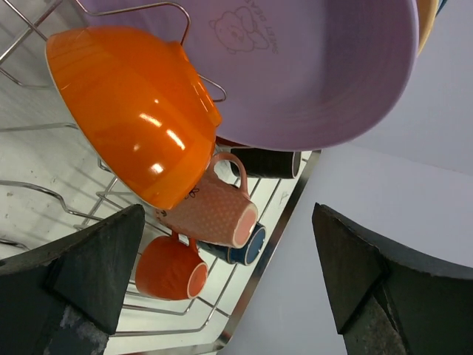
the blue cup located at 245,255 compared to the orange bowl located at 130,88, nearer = orange bowl
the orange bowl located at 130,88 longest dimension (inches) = 3.8
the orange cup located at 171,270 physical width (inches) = 2.8
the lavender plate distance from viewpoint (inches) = 7.3
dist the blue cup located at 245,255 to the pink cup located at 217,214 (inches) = 3.4
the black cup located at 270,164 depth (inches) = 13.8
